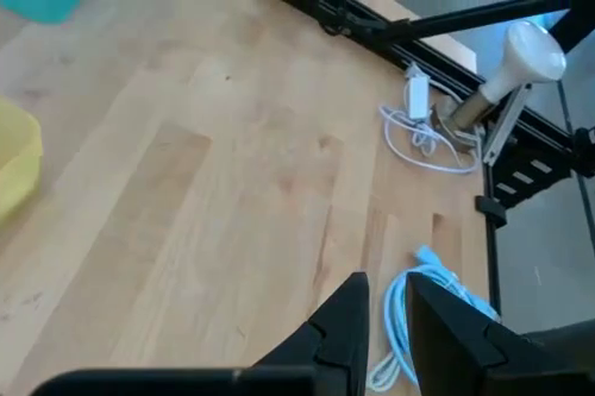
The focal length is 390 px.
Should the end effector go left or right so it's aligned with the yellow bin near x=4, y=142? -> Left.
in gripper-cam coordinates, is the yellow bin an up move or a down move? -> Up.
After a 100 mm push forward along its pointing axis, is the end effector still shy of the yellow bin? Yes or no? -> Yes.
